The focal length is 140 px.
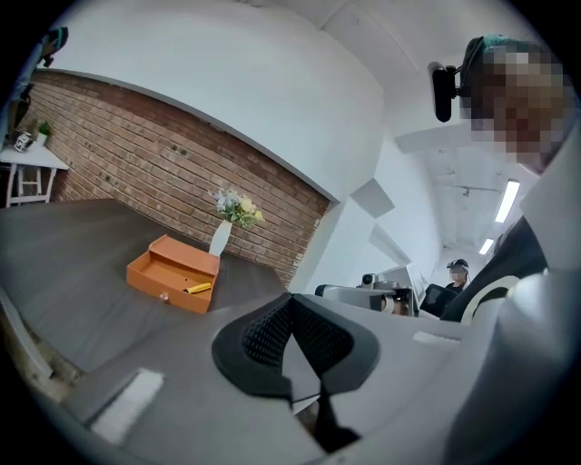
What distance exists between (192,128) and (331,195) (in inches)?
39.62

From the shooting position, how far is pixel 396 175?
35.27 inches

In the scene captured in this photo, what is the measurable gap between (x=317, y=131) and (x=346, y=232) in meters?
0.742

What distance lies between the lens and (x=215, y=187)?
733 millimetres

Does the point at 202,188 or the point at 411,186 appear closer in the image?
the point at 202,188

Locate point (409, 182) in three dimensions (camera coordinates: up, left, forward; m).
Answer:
(0.621, -1.529, 1.403)

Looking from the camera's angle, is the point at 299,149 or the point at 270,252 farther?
the point at 270,252

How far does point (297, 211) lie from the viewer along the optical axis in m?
0.989

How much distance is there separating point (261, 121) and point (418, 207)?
2.353 metres

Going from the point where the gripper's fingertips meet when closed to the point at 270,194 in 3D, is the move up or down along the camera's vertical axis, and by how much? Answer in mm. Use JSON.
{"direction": "up", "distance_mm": 286}

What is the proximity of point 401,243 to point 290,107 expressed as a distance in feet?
6.301

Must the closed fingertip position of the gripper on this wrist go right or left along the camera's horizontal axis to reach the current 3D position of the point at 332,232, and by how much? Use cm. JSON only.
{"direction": "right", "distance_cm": 27.3}

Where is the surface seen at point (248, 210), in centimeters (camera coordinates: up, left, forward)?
(9.6, 21.8, 65.3)

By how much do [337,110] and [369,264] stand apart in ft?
5.321

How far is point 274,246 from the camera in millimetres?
965

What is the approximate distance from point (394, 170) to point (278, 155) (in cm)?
89.6

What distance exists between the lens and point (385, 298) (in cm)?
13.9

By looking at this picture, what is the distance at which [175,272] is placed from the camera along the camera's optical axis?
362mm

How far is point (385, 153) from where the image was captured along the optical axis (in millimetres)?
810

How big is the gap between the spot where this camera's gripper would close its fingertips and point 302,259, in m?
0.994

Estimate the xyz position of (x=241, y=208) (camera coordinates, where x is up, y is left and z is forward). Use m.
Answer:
(0.104, 0.246, 0.639)

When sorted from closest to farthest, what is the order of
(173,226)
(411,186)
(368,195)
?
(173,226), (368,195), (411,186)

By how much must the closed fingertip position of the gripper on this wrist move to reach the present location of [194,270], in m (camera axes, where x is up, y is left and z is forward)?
(-0.081, 0.331, 0.276)

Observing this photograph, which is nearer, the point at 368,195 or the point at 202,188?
the point at 202,188

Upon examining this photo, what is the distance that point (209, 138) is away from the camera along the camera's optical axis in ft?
2.142

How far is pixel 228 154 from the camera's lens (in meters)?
0.723

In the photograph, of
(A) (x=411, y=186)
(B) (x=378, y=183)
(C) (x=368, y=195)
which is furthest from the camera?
(A) (x=411, y=186)
